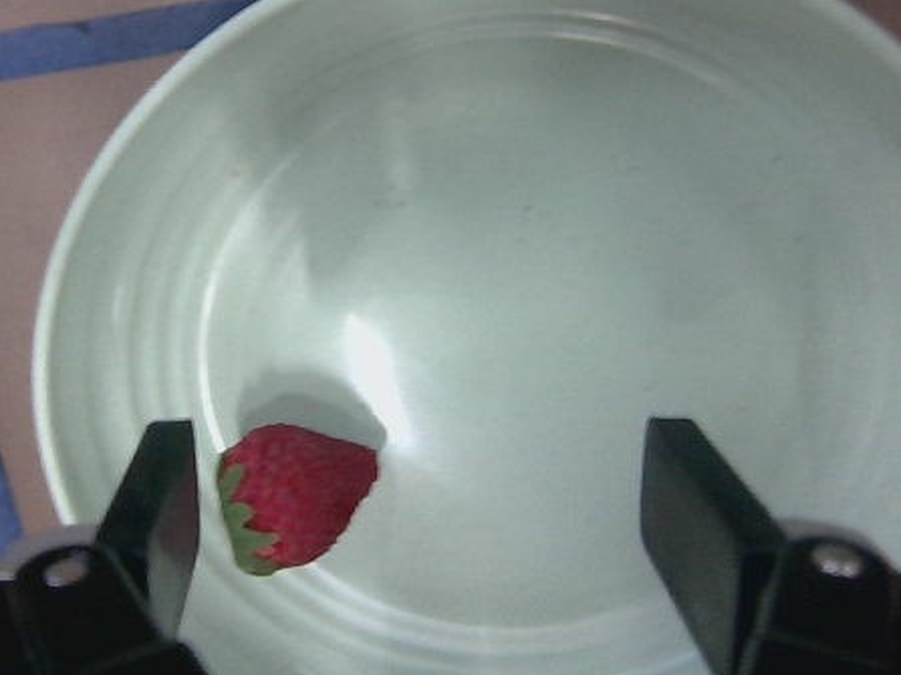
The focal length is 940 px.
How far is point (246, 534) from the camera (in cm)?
19.9
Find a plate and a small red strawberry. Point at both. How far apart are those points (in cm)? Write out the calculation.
Plate: pixel (508, 192), depth ≈ 19.2 cm
Small red strawberry: pixel (293, 484), depth ≈ 19.8 cm
Offset in the image plane ≈ 7.5 cm
Depth offset = 19.8 - 19.2 = 0.6 cm
Distance = √(offset in the image plane² + depth offset²) = √(7.5² + 0.6²) = 7.5 cm
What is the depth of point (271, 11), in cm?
16.9
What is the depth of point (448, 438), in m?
0.21
